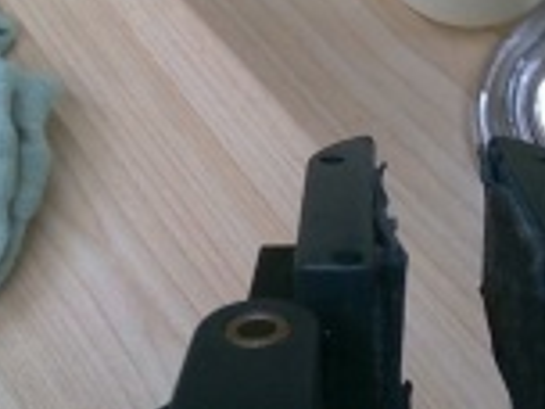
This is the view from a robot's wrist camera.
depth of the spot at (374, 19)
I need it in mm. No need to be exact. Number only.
203
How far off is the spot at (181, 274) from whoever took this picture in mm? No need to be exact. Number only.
195
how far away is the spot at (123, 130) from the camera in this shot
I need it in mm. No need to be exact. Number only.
205
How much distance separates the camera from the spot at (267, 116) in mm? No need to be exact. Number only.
201
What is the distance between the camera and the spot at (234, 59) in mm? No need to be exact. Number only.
205
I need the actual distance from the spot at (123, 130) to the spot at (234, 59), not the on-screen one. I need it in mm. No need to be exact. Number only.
34
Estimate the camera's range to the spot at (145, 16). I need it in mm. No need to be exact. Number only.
211
